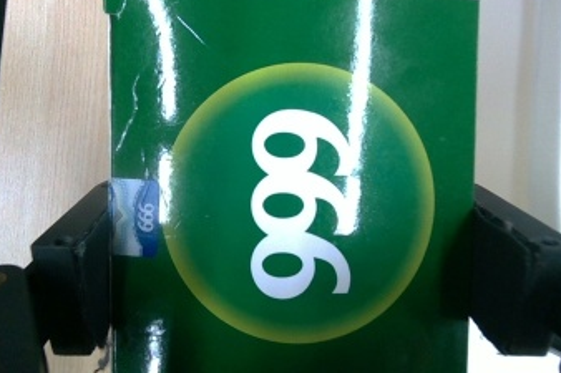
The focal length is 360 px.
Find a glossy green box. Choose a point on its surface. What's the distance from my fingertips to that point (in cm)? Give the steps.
Where the fingertips would meet: pixel (281, 194), depth ≈ 11.2 cm
Glossy green box: pixel (294, 88), depth ≈ 7.5 cm
Ahead = object depth − fingertip depth = 7.5 − 11.2 = -3.7 cm
Right of the fingertips ≈ 0.0 cm
Down from the fingertips ≈ -2.4 cm
Total distance = √(ahead² + right² + down²) = √((-3.7)² + 0.0² + (-2.4)²) = 4.4 cm
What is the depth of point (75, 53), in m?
0.205
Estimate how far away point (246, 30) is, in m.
0.073
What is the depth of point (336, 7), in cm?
7.3
